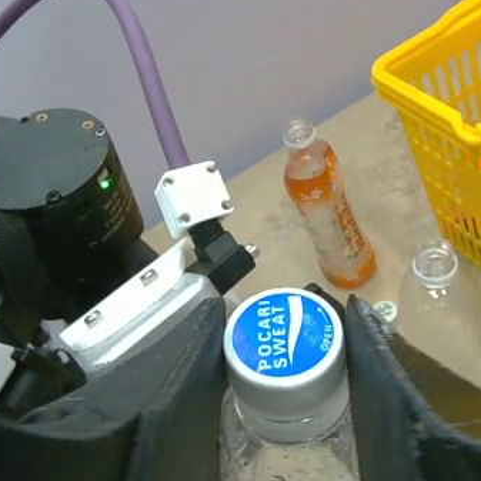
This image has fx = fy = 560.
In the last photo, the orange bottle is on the right.
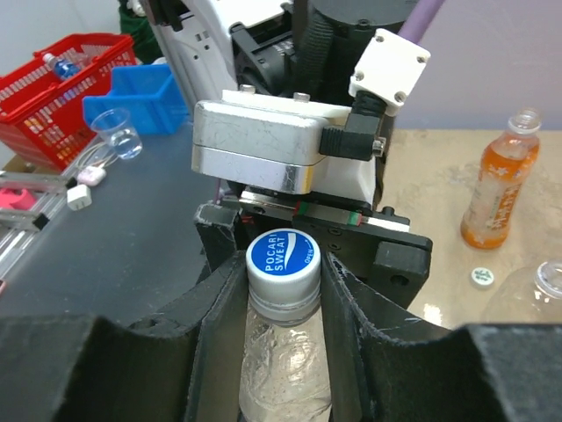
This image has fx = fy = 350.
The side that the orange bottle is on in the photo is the right.
